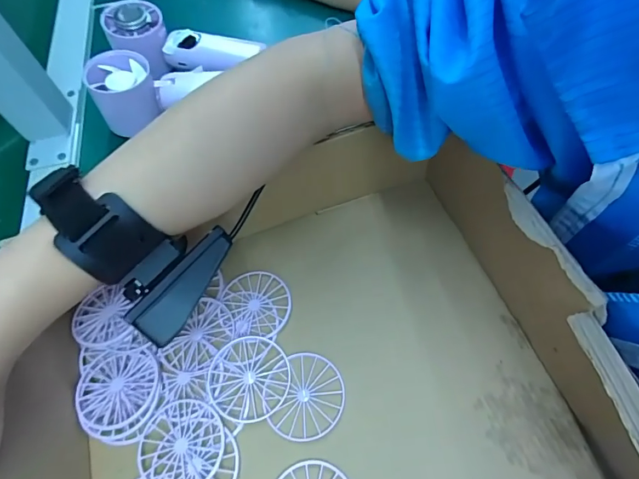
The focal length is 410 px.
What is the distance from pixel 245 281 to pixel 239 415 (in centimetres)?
8.9

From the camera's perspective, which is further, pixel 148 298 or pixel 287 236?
pixel 287 236

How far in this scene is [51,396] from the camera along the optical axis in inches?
10.12

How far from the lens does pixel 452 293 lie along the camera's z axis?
28.7 centimetres

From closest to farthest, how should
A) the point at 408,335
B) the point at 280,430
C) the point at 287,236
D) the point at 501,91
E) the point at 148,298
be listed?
the point at 501,91 → the point at 148,298 → the point at 280,430 → the point at 408,335 → the point at 287,236

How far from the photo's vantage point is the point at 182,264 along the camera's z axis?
22.7 centimetres

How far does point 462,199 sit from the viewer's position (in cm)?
28.8

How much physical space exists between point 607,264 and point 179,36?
1.327 ft

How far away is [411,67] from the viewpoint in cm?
20.5

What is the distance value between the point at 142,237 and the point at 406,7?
0.17 m

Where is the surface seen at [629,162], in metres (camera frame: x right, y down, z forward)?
(0.136, -0.034, 0.176)

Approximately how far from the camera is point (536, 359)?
0.843 feet

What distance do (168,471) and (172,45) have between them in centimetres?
35.4

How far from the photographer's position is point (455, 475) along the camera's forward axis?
9.23 inches

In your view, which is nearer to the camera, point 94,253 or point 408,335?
point 94,253

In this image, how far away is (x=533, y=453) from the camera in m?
0.23

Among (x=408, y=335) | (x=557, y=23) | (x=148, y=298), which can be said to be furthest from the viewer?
(x=408, y=335)

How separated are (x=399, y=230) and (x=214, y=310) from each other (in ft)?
0.48

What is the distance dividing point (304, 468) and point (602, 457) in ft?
0.56

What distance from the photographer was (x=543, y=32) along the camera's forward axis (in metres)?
0.16

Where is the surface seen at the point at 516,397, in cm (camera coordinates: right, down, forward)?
(12.0, 9.6, 24.9)

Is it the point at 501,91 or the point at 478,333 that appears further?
the point at 478,333

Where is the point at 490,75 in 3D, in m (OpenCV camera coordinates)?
(0.075, -0.072, 0.176)
